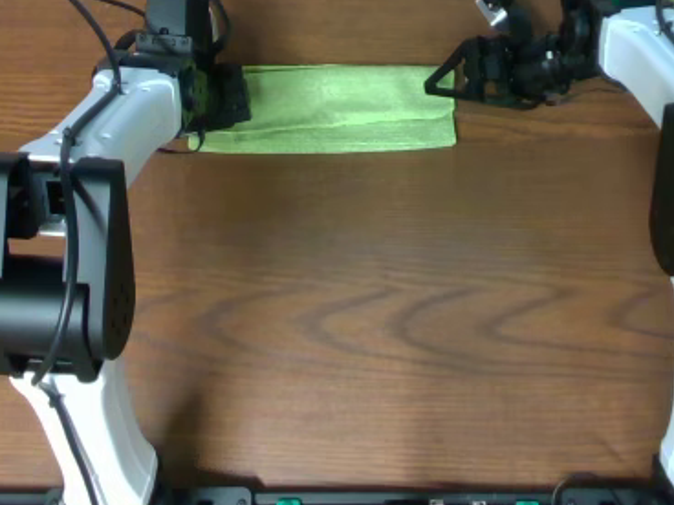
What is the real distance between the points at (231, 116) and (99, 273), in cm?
39.8
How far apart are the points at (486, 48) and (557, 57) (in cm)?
7.5
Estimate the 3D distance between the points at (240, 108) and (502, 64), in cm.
27.5
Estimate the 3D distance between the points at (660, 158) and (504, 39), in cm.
30.3
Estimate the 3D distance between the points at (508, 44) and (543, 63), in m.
0.042
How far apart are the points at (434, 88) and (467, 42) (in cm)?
6.7
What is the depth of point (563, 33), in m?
0.854
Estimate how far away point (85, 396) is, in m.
0.549
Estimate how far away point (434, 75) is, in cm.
90.6
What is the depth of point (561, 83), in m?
0.862
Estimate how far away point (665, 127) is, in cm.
58.3
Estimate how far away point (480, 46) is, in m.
0.861
